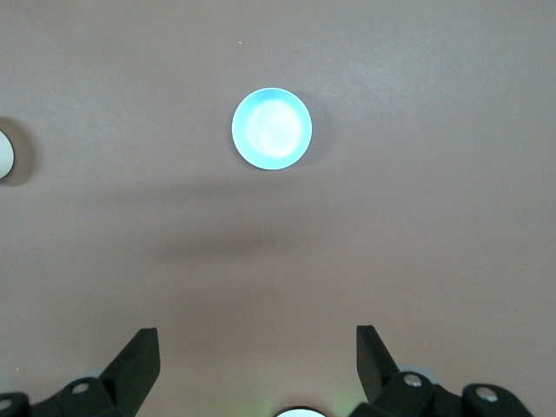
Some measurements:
6 centimeters of clearance, enough for the light blue bowl at (271, 123)? Answer yes or no. -> no
Find the depth of the light blue bowl at (271, 123). [centimetres] No need to be exact. -> 53 centimeters
